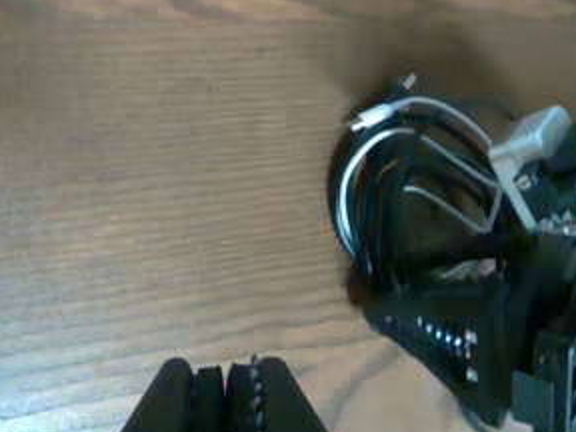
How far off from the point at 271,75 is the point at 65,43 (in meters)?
0.109

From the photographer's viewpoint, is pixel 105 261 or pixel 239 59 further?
pixel 239 59

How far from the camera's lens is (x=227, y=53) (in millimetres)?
327

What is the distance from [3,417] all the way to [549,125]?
0.245 metres

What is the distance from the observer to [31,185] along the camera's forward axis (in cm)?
26.9

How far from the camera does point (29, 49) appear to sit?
272 mm

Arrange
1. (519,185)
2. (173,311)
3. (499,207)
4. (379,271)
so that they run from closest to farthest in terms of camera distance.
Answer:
(519,185) → (173,311) → (379,271) → (499,207)

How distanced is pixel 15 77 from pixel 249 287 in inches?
5.79

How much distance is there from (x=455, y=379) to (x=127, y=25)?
223 mm

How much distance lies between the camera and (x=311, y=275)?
34.3 centimetres

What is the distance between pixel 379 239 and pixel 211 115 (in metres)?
0.111

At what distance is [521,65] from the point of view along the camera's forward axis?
1.484ft

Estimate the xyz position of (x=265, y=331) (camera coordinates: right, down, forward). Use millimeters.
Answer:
(-12, 56, 326)

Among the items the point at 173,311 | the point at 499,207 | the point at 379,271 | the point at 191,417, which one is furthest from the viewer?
the point at 499,207

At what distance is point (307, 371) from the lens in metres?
0.337

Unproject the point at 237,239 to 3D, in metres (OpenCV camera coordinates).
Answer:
(-0.026, 0.011, 0.321)

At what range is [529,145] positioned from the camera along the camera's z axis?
0.258 meters

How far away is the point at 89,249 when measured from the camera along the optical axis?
281 millimetres

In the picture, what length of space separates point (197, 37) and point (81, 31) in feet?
0.194

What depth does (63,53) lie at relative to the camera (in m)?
0.281

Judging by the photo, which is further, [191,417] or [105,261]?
[105,261]

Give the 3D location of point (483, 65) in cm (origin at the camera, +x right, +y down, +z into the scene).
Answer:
(12.6, -9.9, 43.1)

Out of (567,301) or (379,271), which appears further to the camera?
(379,271)
